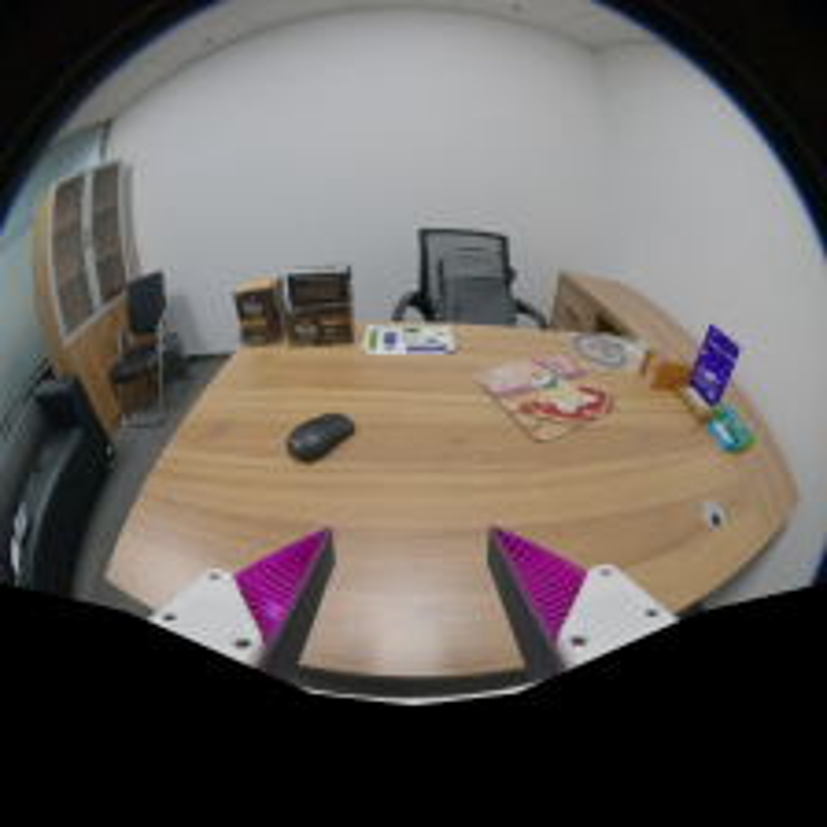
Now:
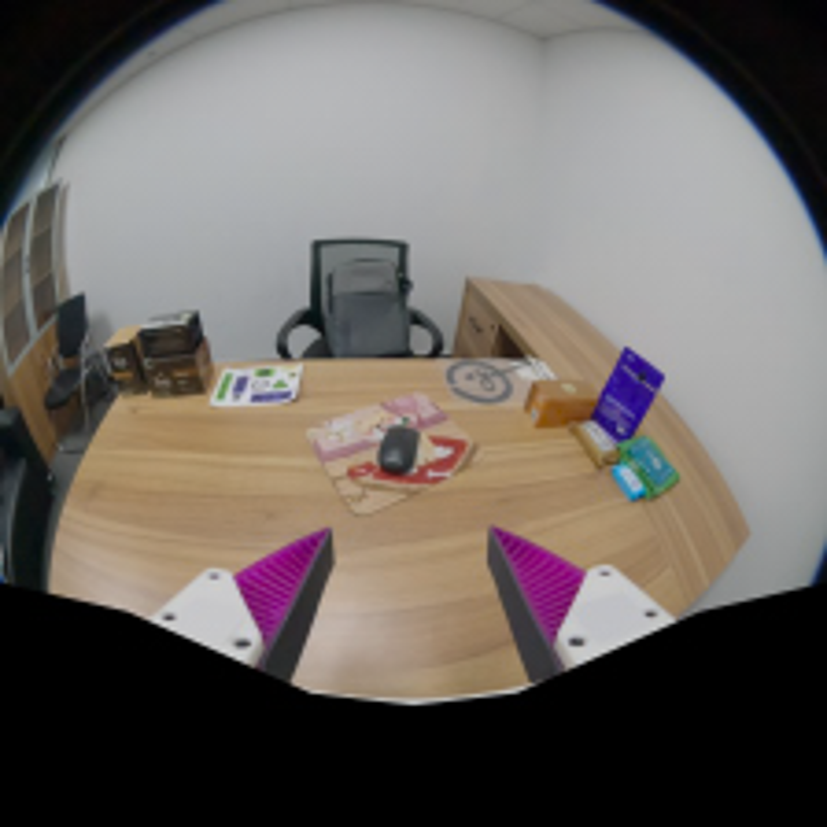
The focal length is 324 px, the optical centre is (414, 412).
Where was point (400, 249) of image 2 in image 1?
[501, 241]
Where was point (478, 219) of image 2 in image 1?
[562, 218]
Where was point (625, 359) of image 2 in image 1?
[711, 335]
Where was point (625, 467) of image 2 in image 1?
[718, 423]
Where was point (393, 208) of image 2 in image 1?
[485, 204]
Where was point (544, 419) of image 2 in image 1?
[657, 380]
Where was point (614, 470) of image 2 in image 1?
[711, 425]
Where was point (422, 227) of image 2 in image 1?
[513, 223]
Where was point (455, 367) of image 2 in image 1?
[579, 338]
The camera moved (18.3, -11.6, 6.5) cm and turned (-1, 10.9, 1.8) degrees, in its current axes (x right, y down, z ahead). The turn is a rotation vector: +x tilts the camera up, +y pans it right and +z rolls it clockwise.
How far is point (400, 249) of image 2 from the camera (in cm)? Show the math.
Same point in image 1: (501, 241)
Lens distortion: too large to triangulate
Estimated depth ≈ 128.9 cm
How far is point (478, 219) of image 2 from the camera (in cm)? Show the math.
Same point in image 1: (562, 218)
Lens distortion: too large to triangulate
Estimated depth ≈ 152.9 cm
